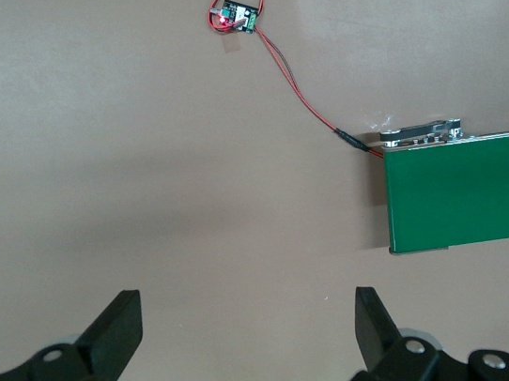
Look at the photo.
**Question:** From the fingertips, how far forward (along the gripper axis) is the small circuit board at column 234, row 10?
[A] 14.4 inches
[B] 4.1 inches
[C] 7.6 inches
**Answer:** A

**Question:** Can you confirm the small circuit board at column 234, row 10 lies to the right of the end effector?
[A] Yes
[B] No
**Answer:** B

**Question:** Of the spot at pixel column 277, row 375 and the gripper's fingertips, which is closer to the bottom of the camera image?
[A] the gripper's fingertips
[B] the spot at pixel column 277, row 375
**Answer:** B

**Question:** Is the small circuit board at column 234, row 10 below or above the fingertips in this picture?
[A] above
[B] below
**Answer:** A

